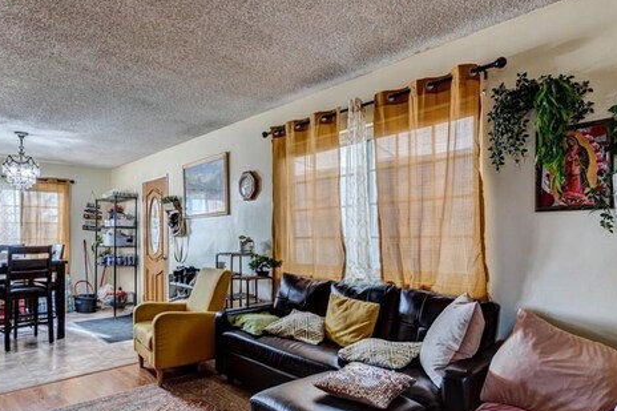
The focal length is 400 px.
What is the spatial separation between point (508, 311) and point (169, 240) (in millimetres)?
4456

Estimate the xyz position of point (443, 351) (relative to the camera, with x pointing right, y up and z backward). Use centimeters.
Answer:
(68, -75, -205)

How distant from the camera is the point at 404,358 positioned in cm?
224

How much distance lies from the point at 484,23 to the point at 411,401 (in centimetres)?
220

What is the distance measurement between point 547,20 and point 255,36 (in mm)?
1657

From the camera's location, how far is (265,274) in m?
3.82

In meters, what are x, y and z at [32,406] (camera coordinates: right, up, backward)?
(-1.95, -1.42, -2.61)

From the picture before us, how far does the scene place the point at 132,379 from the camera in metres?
3.17

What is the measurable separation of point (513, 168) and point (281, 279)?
2.07m

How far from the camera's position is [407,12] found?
236 centimetres

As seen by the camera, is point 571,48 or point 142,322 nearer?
point 571,48

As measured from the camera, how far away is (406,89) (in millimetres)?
2889

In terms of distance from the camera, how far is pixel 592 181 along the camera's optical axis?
85.7 inches

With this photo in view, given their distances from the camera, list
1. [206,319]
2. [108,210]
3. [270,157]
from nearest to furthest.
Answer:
1. [206,319]
2. [270,157]
3. [108,210]

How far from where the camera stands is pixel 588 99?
7.36 ft

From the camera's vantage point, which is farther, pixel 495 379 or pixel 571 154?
pixel 571 154

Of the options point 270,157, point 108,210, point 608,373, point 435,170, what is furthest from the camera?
point 108,210

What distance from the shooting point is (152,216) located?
6.03 meters

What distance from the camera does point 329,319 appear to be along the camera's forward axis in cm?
287

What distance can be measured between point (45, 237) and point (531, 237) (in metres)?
6.56

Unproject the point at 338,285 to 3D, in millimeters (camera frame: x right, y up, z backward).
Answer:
(225, -624, -3093)

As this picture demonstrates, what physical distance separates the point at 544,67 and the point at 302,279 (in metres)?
2.20

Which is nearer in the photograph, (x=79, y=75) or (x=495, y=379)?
(x=495, y=379)
